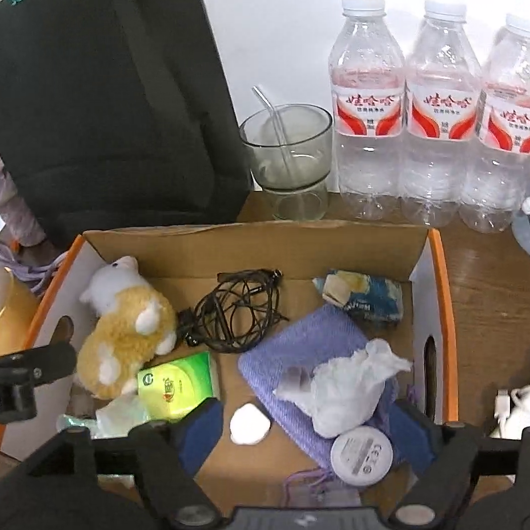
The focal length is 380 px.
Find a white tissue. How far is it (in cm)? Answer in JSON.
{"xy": [341, 395], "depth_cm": 23.7}
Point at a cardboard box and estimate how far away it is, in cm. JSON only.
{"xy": [182, 262], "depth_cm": 33.5}
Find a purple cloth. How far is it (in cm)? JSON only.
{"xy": [327, 335], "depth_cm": 29.6}
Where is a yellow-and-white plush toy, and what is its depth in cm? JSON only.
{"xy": [135, 330], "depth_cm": 26.9}
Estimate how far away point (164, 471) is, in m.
0.069
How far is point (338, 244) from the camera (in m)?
0.295
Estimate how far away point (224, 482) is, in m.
0.248
